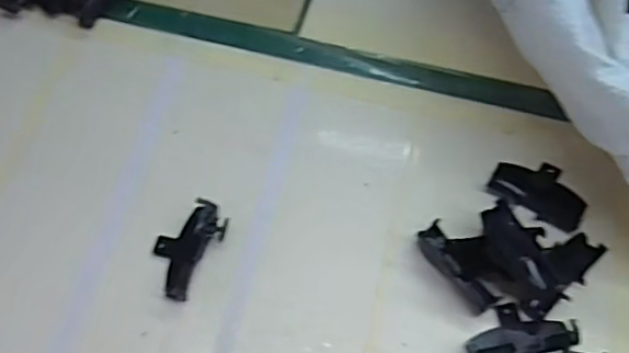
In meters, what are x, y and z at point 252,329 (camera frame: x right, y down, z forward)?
(-0.025, 0.061, 0.255)

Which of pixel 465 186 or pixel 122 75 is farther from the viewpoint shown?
pixel 122 75

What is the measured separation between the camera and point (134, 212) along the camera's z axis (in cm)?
27.8

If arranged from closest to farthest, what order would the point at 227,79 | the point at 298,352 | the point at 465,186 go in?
the point at 298,352, the point at 465,186, the point at 227,79

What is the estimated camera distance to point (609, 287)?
257 millimetres

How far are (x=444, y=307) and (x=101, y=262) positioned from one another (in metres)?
0.143

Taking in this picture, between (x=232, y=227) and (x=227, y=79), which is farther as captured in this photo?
(x=227, y=79)

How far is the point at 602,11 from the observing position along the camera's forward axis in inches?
9.25

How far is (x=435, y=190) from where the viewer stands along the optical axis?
281 millimetres

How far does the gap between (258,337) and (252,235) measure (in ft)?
0.144

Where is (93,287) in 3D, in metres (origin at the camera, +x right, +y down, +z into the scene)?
(-0.091, 0.046, 0.263)

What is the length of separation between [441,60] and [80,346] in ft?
0.687

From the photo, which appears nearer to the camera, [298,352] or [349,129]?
[298,352]

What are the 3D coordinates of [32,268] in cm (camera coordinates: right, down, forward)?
(-11.8, 3.8, 26.8)

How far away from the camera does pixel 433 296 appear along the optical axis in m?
0.260

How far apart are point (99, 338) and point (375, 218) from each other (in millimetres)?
123

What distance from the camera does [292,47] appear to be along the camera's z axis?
32.3 cm

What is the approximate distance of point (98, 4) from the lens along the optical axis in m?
0.327

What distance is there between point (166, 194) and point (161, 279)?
3.9 cm

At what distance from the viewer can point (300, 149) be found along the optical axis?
294mm

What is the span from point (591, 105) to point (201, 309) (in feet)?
0.550

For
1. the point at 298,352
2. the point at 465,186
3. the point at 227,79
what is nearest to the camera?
the point at 298,352

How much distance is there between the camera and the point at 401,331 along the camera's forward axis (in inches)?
9.99
